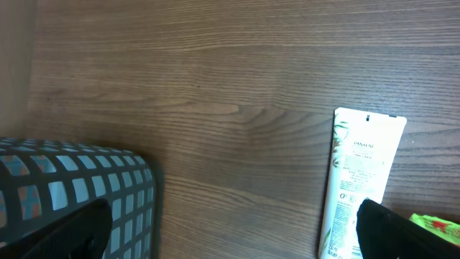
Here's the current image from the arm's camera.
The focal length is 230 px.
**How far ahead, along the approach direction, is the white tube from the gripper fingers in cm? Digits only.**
17.9

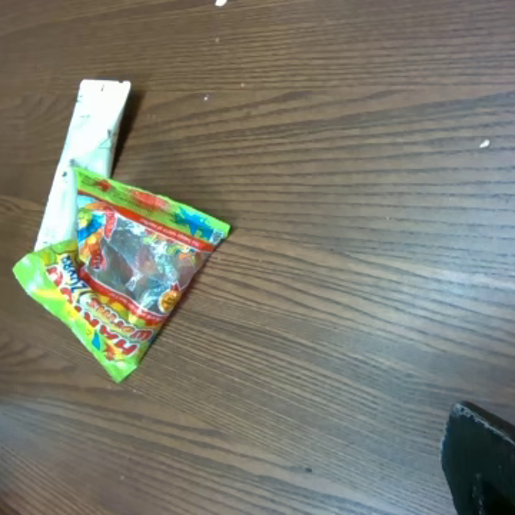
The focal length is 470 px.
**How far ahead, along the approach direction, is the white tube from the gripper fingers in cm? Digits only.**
38.4

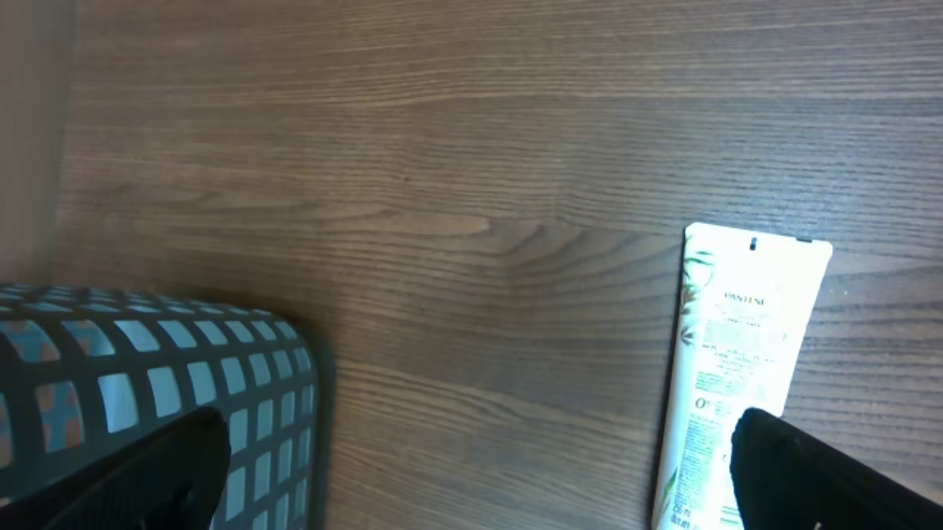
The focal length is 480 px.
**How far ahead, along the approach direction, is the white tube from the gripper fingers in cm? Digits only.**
17.6

